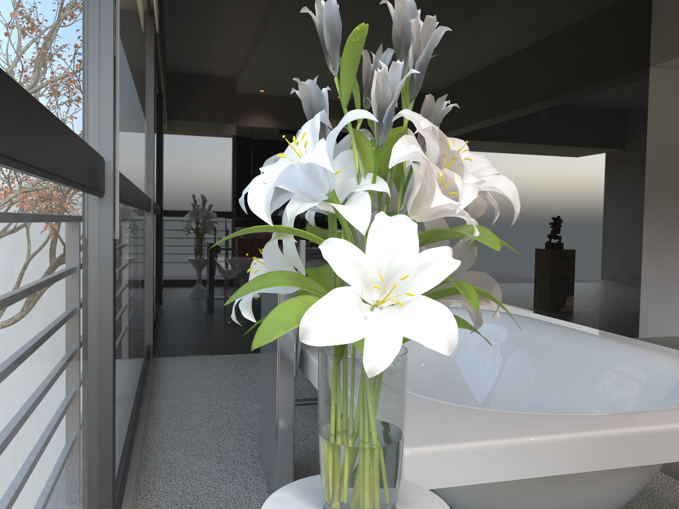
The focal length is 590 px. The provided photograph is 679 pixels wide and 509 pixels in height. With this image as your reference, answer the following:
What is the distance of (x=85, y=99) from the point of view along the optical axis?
2120 mm

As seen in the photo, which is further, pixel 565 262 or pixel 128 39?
pixel 565 262

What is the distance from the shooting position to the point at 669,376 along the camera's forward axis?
1.92 m

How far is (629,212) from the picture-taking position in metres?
4.99

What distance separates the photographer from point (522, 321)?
9.17ft

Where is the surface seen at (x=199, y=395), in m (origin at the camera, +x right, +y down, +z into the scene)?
(-0.75, 0.79, 3.16)

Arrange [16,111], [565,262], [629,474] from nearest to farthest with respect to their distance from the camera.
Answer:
[16,111] < [629,474] < [565,262]

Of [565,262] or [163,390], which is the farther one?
[565,262]

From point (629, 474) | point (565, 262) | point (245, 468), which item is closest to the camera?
point (629, 474)

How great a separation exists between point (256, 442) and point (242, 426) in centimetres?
21

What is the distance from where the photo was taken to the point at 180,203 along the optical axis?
4.01m

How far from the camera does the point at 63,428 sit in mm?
1061

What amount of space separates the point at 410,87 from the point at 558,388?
1.89 metres

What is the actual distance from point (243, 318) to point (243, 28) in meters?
2.02

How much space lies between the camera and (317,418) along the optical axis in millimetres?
2821

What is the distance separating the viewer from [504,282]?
15.4 feet

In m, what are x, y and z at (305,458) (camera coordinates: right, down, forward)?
(-0.14, 0.84, 2.34)

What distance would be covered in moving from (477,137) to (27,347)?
3.48 meters

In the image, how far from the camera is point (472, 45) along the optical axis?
453 cm

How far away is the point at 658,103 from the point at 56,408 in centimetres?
533

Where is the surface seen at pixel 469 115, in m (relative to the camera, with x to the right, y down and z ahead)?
(1.01, -1.03, 4.55)

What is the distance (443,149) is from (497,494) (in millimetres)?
1096
